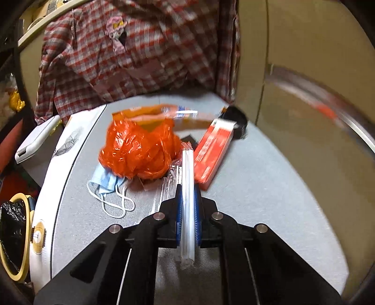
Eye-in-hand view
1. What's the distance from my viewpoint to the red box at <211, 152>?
Close to 18.6 cm.
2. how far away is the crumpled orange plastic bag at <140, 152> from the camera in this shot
13.7 cm, roughly.
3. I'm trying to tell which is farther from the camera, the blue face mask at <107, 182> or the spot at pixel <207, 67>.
The more distant is the spot at pixel <207, 67>.
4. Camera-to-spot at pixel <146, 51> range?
It's 31.6 cm away.
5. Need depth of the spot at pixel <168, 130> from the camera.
I'd estimate 18.4 cm.
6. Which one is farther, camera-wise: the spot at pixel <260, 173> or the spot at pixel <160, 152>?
Looks like the spot at pixel <260, 173>.
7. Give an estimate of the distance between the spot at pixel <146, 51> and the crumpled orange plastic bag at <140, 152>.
About 34.3 cm, straight-line.
